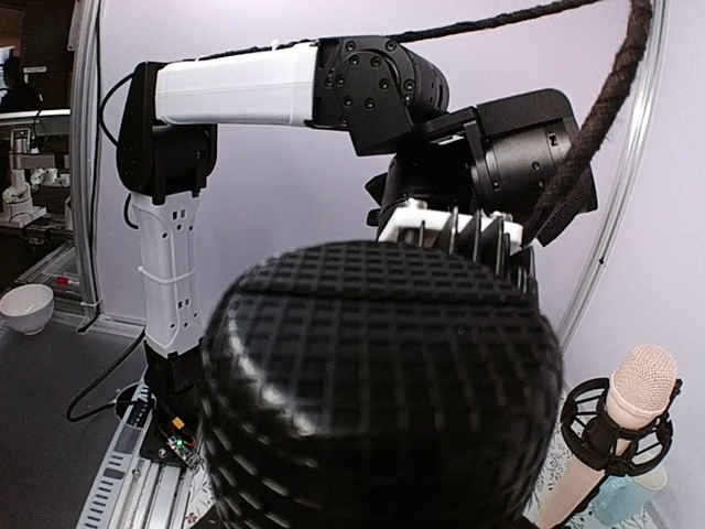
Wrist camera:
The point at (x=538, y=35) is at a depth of 20.3 in.
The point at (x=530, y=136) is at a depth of 6.7 in.
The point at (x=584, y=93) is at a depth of 22.2 in.
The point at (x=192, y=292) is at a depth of 15.8 in.
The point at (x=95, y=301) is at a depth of 24.5 in.
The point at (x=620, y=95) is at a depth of 3.0 in.
